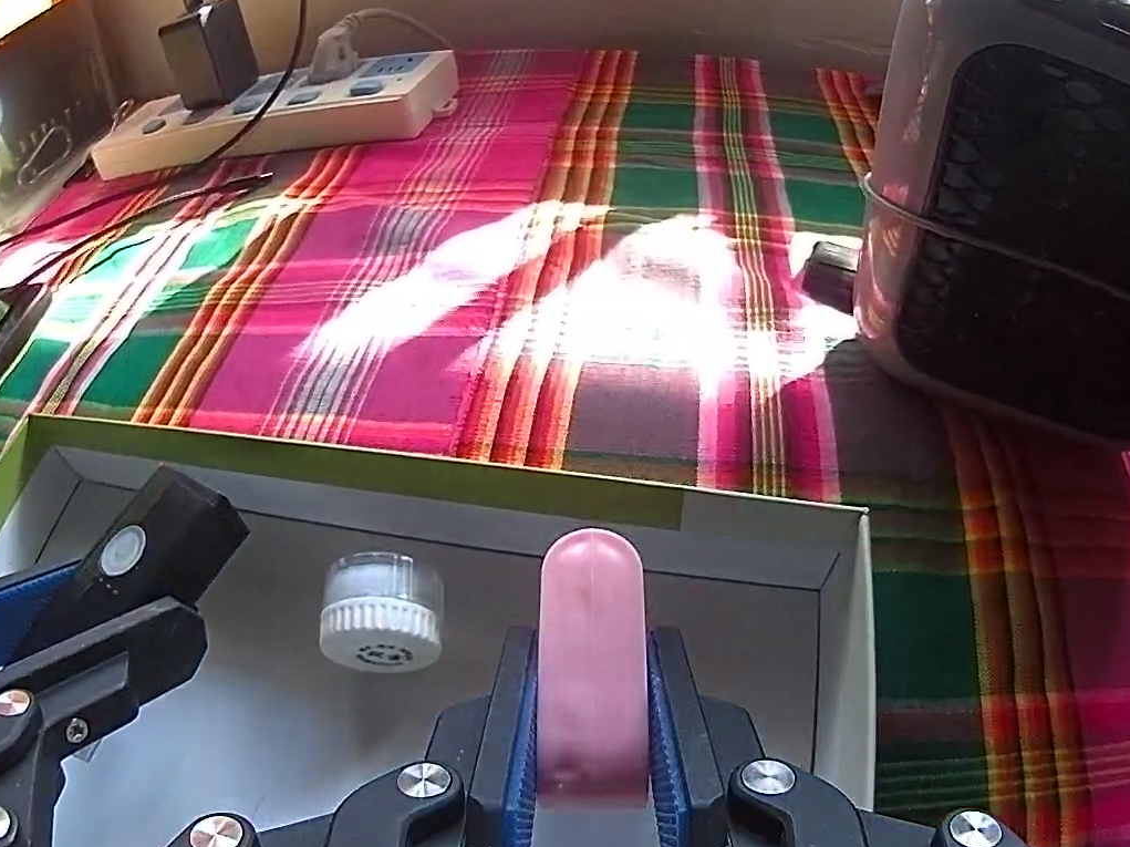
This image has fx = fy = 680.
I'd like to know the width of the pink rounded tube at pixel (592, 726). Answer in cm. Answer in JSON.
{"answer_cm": 1.7}
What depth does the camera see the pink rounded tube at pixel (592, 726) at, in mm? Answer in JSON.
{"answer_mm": 102}
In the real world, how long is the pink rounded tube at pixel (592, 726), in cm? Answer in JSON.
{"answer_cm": 4.6}
